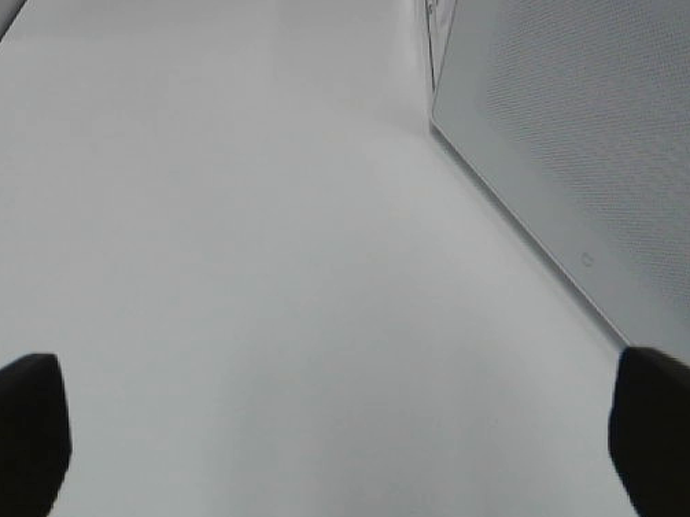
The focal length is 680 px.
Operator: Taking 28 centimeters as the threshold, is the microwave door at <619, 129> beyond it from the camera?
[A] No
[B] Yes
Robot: B
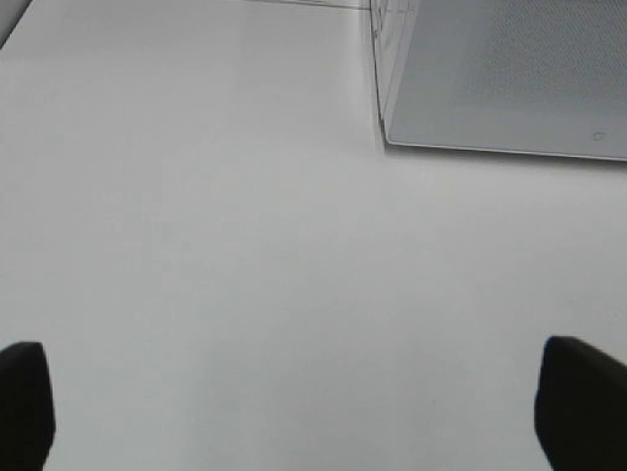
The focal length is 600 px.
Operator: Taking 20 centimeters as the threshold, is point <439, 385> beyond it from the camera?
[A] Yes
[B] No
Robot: A
